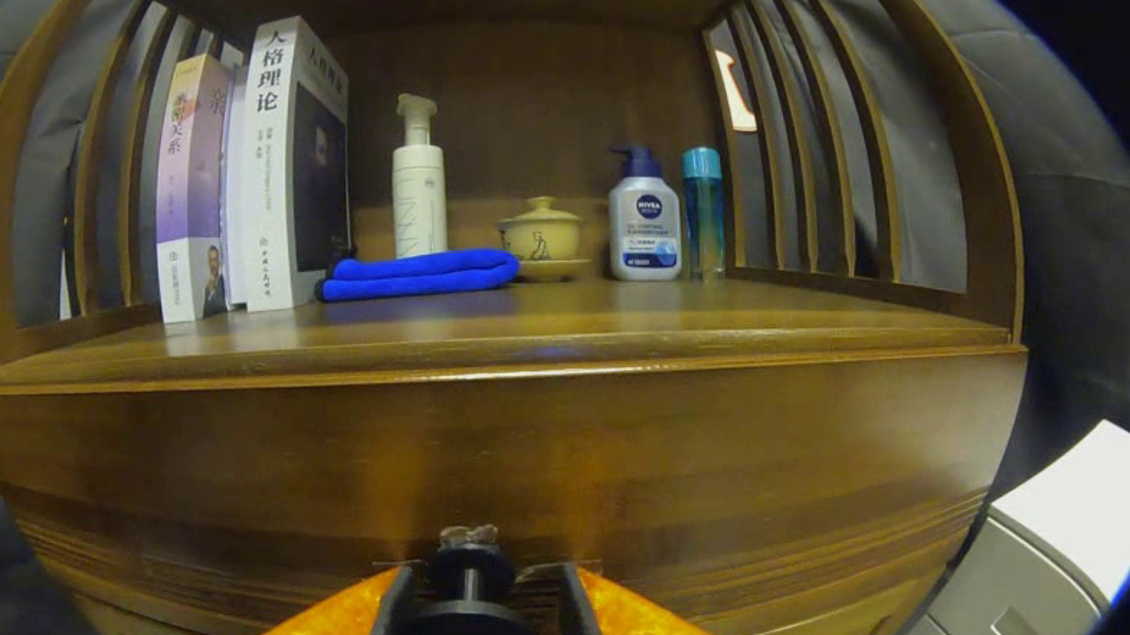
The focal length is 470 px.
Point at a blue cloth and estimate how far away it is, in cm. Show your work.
Pixel: (419, 272)
Edge pixels: (323, 282), (518, 266)
Span in pixels = √((518 - 323)² + (282 - 266)²) = 196 px
Real span ≈ 13.2 cm
Depth = focal length × real span / span in pixels = 470 × 13.2 / 196 = 31.7 cm
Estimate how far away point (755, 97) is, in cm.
30.5
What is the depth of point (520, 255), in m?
0.371
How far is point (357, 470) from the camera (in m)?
0.131
